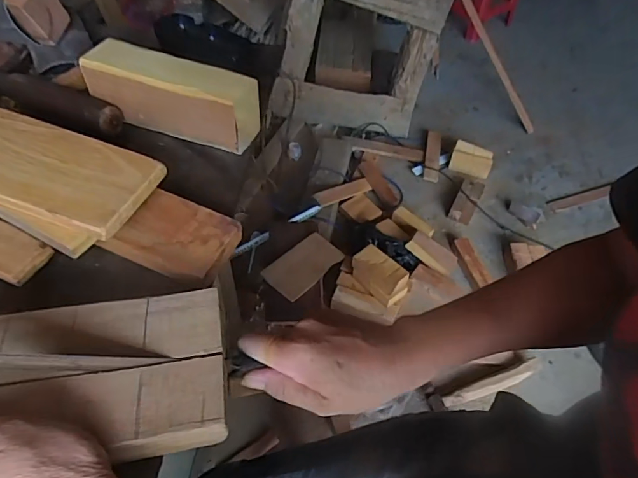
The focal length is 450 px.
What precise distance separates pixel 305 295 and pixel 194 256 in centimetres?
81.2

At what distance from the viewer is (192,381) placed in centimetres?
28.6

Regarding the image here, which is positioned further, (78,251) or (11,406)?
(78,251)

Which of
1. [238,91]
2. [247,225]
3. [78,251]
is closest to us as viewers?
[78,251]

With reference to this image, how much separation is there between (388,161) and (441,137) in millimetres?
234

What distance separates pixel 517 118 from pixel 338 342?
183.7cm

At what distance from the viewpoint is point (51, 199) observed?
0.35 meters

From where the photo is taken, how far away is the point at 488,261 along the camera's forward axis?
1343mm

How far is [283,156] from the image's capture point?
1.62 metres

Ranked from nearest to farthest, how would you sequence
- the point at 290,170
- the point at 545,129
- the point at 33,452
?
the point at 33,452 < the point at 290,170 < the point at 545,129

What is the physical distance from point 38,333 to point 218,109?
24.2 centimetres

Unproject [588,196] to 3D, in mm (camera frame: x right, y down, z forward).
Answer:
(939, -146, 1555)

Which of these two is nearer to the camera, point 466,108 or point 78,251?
point 78,251

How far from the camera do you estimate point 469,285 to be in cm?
125.7

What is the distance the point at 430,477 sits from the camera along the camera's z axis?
14.28 inches

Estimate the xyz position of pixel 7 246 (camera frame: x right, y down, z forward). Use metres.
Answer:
(-0.238, 0.006, 0.356)

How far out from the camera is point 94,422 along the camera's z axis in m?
0.27

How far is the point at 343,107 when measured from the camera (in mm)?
1636

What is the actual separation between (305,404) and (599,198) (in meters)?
1.59

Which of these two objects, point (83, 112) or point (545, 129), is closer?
point (83, 112)

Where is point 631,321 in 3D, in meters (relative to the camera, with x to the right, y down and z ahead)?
(0.154, 0.040, 0.217)

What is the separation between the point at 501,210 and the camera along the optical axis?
1481 millimetres

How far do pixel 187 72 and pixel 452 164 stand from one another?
131.9cm
